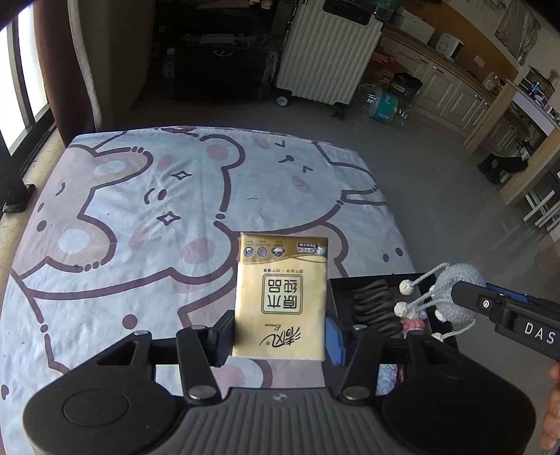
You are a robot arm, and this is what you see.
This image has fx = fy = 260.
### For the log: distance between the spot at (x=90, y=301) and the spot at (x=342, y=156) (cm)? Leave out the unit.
58.5

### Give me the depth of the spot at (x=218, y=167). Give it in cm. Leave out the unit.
46.4

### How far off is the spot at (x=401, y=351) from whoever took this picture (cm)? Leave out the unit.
8.9

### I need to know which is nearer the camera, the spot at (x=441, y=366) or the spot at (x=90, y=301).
spot at (x=441, y=366)

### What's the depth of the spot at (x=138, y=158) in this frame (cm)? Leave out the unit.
43.3

